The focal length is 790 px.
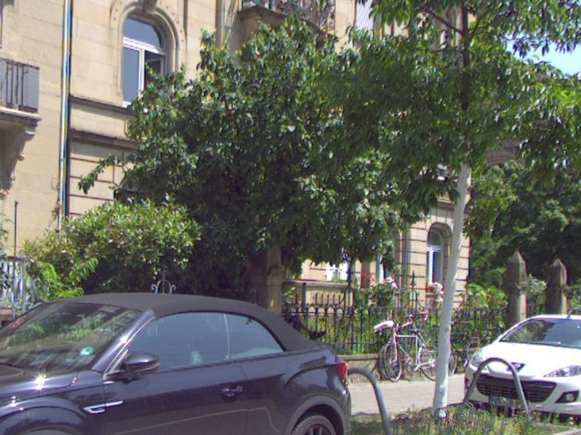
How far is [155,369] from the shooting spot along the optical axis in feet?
15.8

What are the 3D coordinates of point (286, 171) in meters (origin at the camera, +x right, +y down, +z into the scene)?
(-0.10, -0.69, 12.84)

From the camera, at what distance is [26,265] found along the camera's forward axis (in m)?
10.8

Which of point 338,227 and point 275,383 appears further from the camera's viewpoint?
point 338,227

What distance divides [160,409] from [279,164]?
25.1 ft

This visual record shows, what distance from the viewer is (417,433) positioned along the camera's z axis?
7867mm

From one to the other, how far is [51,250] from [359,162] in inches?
177

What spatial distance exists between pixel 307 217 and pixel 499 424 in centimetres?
430

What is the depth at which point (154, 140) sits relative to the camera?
13.2 m

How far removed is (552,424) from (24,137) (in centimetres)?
1033

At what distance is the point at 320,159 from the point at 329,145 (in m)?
0.24

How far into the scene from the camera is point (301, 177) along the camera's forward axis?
37.8 ft

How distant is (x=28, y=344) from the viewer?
202 inches

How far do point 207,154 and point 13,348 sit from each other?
6764 millimetres

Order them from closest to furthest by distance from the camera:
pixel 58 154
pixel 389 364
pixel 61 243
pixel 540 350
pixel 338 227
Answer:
pixel 61 243 → pixel 540 350 → pixel 338 227 → pixel 389 364 → pixel 58 154

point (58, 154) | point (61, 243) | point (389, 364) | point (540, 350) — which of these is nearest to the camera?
point (61, 243)

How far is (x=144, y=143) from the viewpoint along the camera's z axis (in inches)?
519

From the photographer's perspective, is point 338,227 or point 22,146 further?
point 22,146

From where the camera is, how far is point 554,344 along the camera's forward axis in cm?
1160

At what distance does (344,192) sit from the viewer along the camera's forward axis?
41.3 feet

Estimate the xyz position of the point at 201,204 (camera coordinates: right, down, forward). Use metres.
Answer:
(-1.37, -0.19, 11.97)

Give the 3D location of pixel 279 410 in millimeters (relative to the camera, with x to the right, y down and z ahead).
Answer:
(-81, 1361, 5779)

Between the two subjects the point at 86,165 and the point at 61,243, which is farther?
the point at 86,165
